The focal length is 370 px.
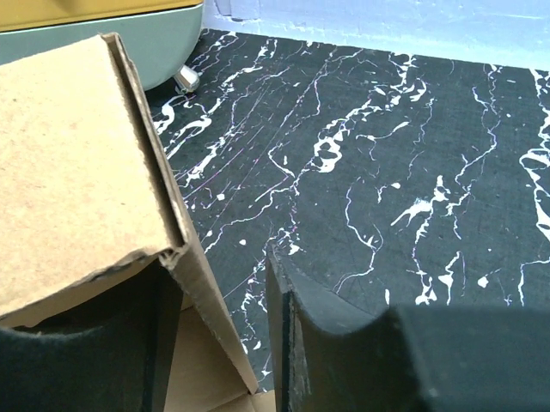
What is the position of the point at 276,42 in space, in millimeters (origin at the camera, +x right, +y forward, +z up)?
(0, 451, 197)

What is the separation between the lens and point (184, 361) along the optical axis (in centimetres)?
21.0

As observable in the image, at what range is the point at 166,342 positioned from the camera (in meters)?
0.11

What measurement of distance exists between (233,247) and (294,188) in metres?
0.07

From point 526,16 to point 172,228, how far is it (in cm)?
43.4

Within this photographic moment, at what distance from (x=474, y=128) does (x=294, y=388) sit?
319 millimetres

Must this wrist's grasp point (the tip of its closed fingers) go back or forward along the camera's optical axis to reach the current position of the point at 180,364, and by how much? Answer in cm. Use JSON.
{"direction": "forward", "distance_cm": 6.1}

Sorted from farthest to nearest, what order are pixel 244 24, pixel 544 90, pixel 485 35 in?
pixel 244 24 → pixel 485 35 → pixel 544 90

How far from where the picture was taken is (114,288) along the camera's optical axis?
0.09 metres

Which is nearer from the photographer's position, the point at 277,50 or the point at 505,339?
the point at 505,339

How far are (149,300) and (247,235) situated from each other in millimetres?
183

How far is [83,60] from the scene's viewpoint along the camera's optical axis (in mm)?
101

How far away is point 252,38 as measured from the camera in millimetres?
464

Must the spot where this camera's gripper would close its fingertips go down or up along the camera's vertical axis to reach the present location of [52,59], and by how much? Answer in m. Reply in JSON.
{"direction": "up", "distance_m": 0.061}

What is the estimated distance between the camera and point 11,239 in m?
0.07

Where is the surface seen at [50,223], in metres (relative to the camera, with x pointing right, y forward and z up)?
(-0.049, 0.076, -0.004)

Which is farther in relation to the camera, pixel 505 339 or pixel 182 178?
pixel 182 178

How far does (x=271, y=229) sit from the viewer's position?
27.4 cm

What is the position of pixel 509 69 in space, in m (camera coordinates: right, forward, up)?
(0.226, 0.381, 0.132)

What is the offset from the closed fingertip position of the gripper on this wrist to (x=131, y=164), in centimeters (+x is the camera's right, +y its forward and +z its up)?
(-1.2, -6.3, 2.9)

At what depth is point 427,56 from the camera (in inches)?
16.04

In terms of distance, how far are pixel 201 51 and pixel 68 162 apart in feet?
1.35

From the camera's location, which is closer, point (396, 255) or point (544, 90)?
point (396, 255)

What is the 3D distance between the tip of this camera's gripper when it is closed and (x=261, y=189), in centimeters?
15.5

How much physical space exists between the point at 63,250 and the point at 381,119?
318 millimetres

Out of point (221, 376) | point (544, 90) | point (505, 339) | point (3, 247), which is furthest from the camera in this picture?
point (544, 90)

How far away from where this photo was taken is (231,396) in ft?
0.65
